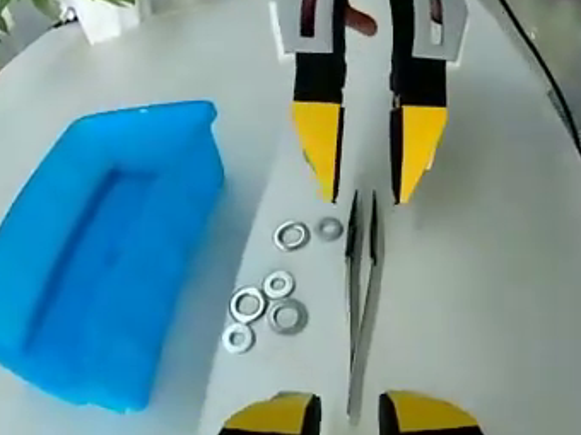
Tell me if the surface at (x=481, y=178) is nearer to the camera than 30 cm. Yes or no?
Yes.
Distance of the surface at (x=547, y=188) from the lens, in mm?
It's about 185 mm away.
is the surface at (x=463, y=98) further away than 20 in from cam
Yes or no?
No.
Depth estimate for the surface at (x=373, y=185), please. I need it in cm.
Approximately 20.8 cm.
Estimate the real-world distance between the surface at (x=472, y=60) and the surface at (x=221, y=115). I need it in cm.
Around 24.2 cm.
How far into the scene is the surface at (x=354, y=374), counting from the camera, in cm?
Around 14.0 cm.
